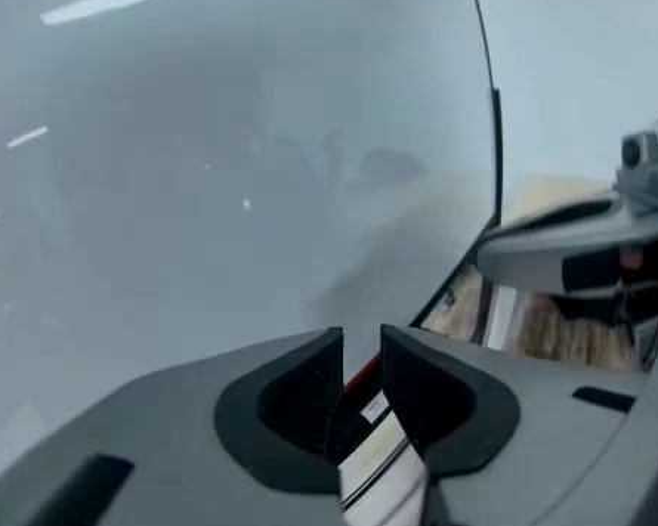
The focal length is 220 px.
Prompt: how far apart the red marker at <368, 367> and the spot at pixel <354, 186>
Measure in centimeters.
Response: ~19.2 cm.

Prompt: hey which is further back, the red marker at <368, 367> or the spot at pixel <367, 180>
Response: The red marker at <368, 367>.

Prompt: So how far is the spot at pixel <314, 287> from the spot at pixel <376, 45> in centimeters?
Response: ~20.2 cm.

Prompt: I want to know how far the spot at pixel <246, 223> is from the camera. Measure in centimeters.
Response: ~11.9 cm.

Prompt: Along the viewing direction, how far away is the spot at pixel <314, 287> in centimeters?
Response: ~16.3 cm.

Prompt: Compute the depth of the spot at pixel <360, 118> in camera coordinates. Measure in centimeters.
Response: ~14.2 cm.

Prompt: I'm checking: the spot at pixel <305, 170> further than 30 cm from the camera? (yes/no)
Response: No.

Prompt: I'd like the distance from the camera to the spot at pixel <376, 45>. Measure in centimeters.
Response: ~12.6 cm.

